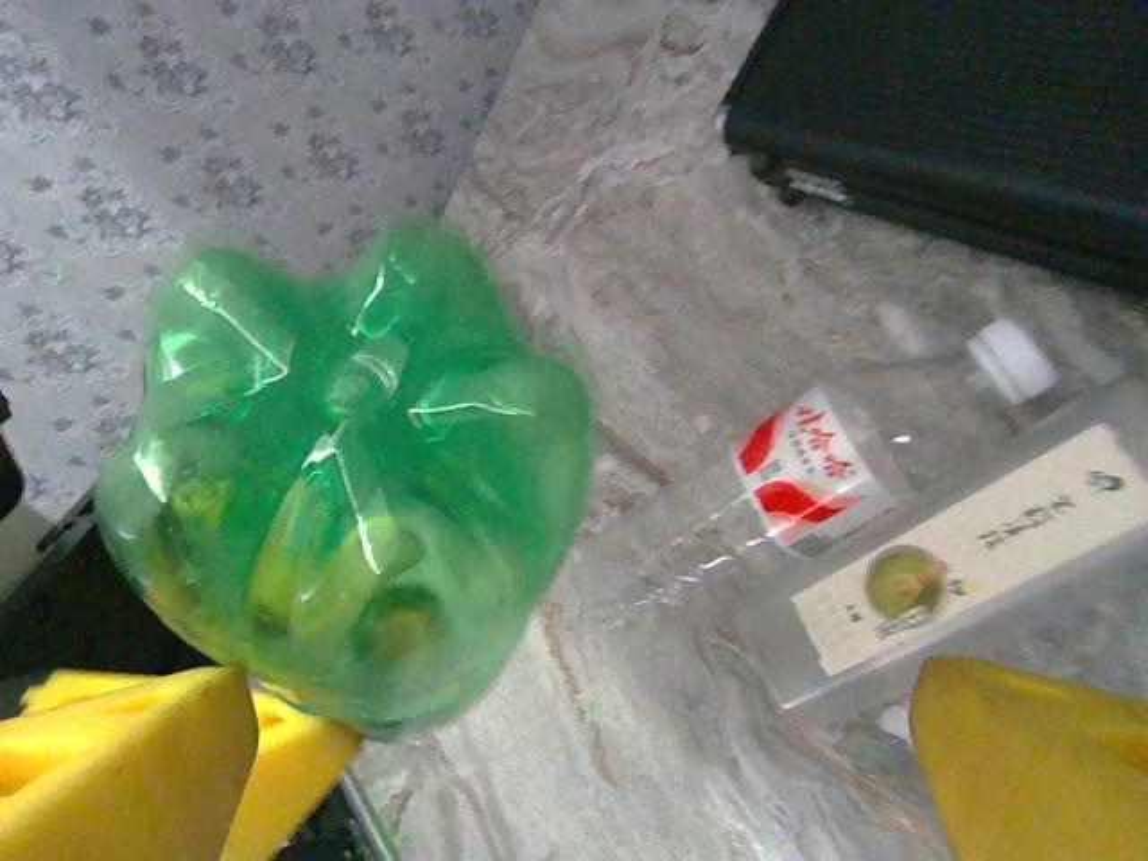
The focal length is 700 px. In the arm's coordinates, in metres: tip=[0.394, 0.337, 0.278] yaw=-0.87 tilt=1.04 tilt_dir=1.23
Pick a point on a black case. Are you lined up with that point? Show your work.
Black case: pixel (982, 124)
Going straight down, the gripper lands at: (1010, 702)
Gap right in the image ≈ 0.053 m, after correcting for the viewing angle (in raw pixels, the point is left of the landing spot)
Gap up in the image ≈ 0.204 m
Image right, in the arm's axes = (cos(yaw), sin(yaw)) = (cos(-0.87), sin(-0.87)) = (0.645, -0.764)
Image up, in the arm's axes = (-sin(yaw), cos(yaw)) = (0.764, 0.645)
Move = gap right · image right + gap up · image up = 0.053 · (0.645, -0.764) + 0.204 · (0.764, 0.645) = (0.190, 0.091) m
New position = tip + move = (0.394, 0.337) + (0.190, 0.091) = (0.584, 0.428) m
Distance to move = √(0.190² + 0.091²) = 0.211 m
Lined up (within 0.02 m)? 0.211 ≥ 0.02, so no
